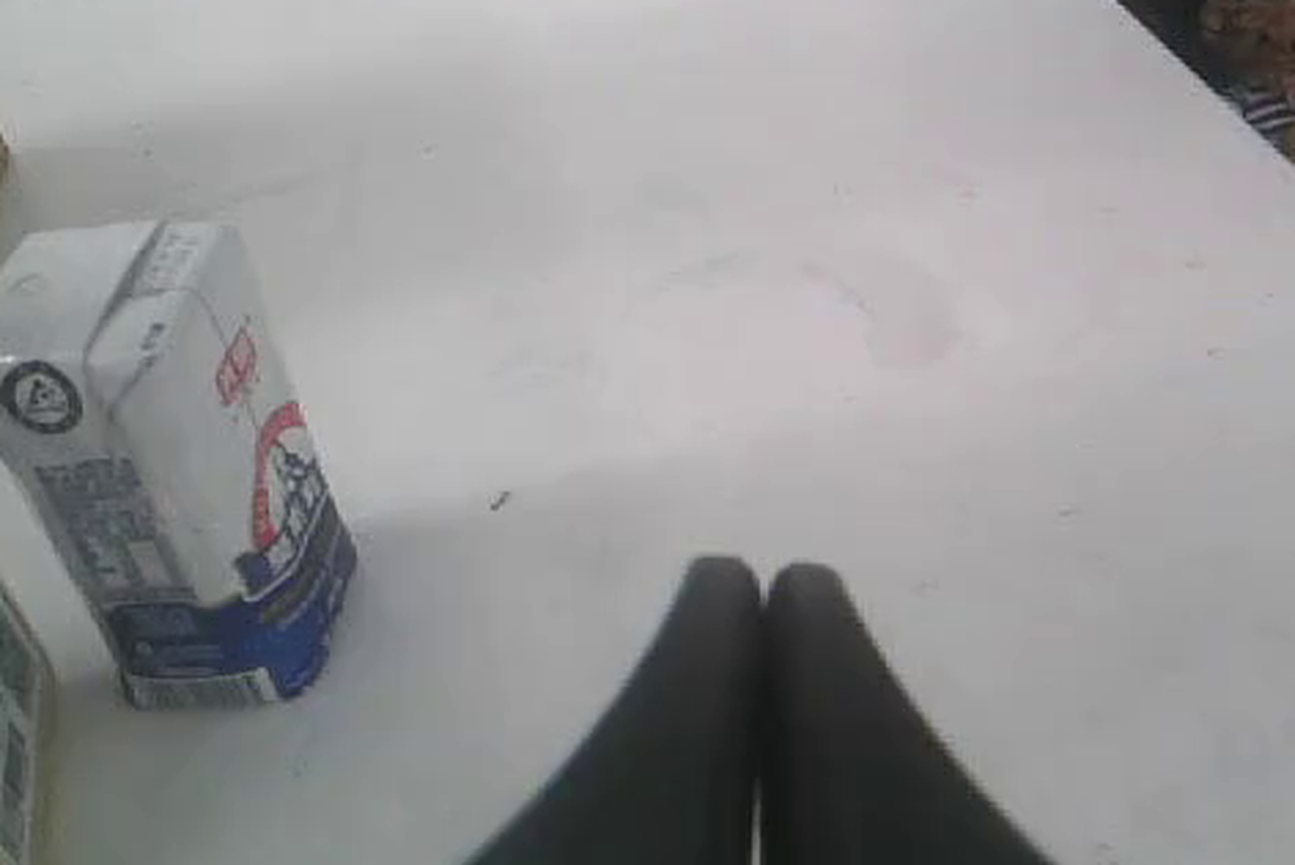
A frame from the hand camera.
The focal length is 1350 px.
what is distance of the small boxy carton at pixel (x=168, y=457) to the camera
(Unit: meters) 0.265 m.
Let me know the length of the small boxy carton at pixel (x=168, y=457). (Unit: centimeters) 11.2 cm.
